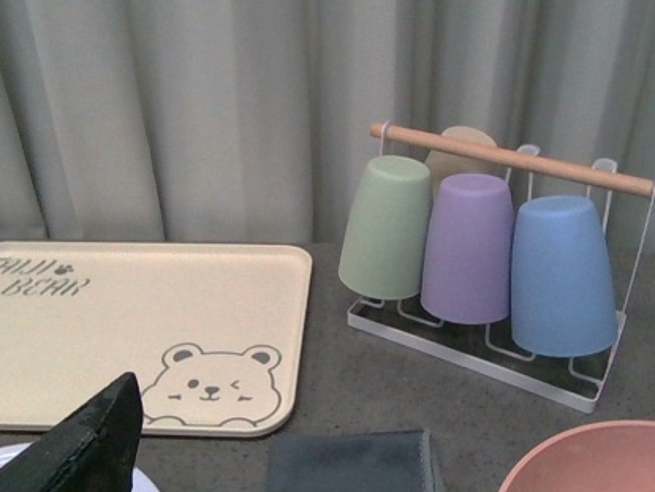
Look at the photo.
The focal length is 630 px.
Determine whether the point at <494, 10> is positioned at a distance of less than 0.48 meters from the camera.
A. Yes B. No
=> B
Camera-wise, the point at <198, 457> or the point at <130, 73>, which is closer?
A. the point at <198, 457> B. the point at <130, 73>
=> A
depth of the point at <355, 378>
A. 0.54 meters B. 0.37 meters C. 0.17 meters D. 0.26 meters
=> A
